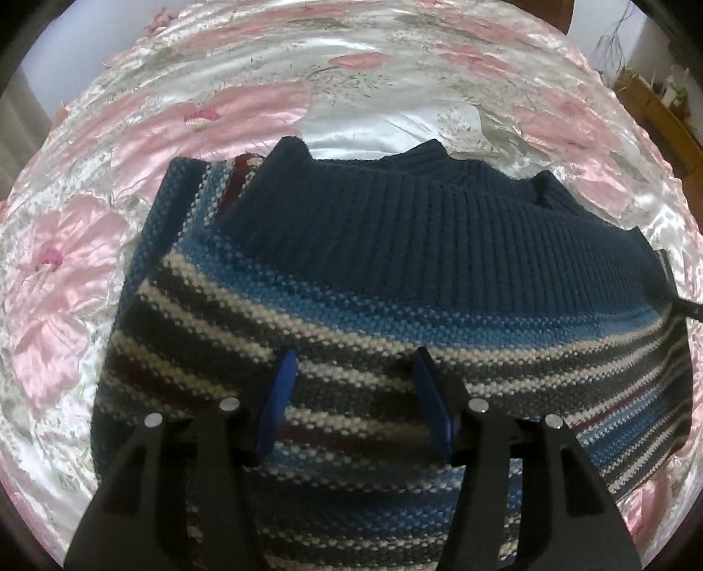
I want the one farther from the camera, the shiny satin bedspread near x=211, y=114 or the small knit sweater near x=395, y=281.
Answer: The shiny satin bedspread is the more distant one.
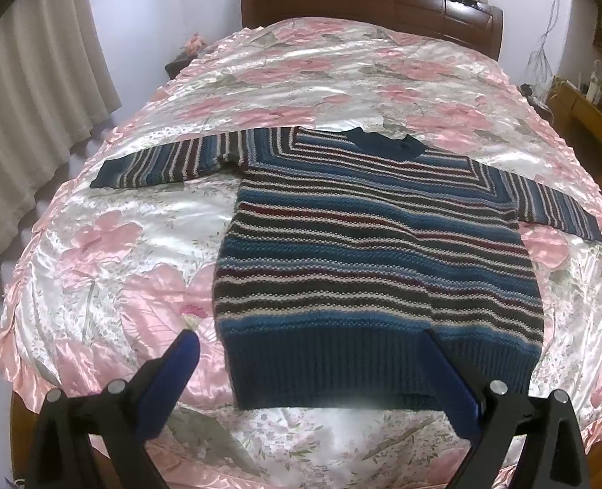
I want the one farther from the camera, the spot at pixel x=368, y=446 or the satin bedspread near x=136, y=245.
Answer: The satin bedspread near x=136, y=245 is the more distant one.
